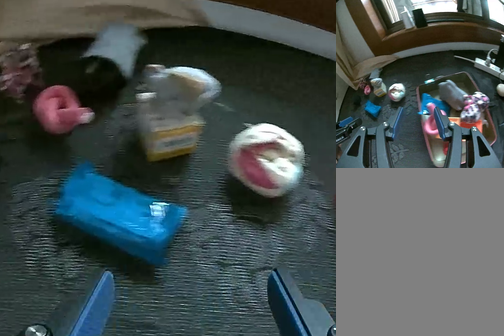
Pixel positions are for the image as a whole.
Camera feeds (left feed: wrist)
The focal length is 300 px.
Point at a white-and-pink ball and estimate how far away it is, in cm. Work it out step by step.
Pixel: (265, 159)
Edges: (234, 137), (299, 180)
Span in the image = √((299 - 234)² + (180 - 137)²) = 78 px
Real span ≈ 7.2 cm
Distance from the camera = focal length × real span / span in the image = 300 × 7.2 / 78 = 27.7 cm
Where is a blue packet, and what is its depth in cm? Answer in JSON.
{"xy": [120, 215], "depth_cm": 22.9}
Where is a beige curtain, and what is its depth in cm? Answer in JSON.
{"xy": [40, 4], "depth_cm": 29.6}
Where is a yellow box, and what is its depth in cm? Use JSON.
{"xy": [169, 137], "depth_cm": 25.5}
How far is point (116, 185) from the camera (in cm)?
24.4
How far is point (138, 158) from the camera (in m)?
0.282
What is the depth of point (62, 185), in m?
0.255
